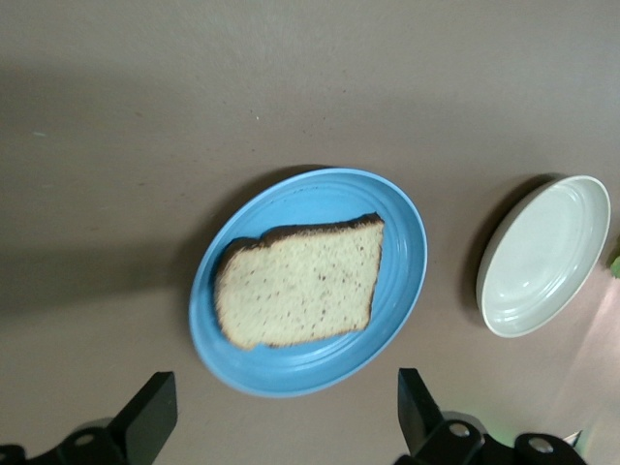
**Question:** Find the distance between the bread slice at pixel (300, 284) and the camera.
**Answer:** 28.4 cm.

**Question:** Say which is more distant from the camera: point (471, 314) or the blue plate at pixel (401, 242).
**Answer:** Point (471, 314).

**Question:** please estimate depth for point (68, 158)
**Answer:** 20.5 cm.

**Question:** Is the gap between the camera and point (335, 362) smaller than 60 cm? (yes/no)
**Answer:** Yes.

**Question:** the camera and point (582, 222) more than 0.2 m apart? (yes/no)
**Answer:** Yes.

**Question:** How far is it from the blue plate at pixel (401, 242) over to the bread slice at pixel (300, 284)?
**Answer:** 9.8 cm.

